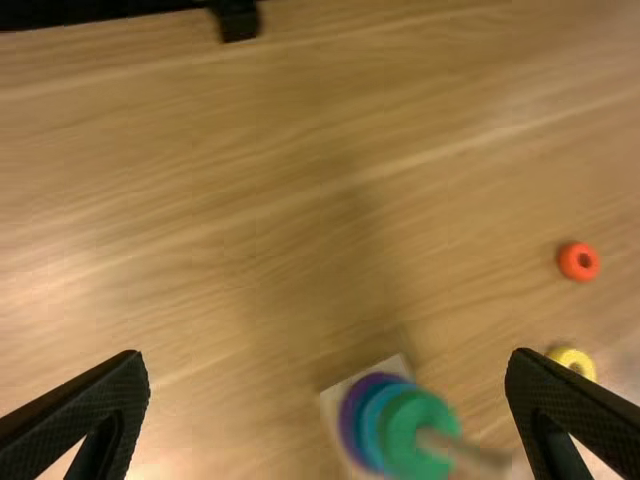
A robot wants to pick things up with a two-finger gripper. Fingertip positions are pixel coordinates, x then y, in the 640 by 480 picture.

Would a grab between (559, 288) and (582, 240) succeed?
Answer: Yes

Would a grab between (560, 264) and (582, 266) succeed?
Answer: No

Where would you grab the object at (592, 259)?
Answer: [[560, 237], [582, 292]]

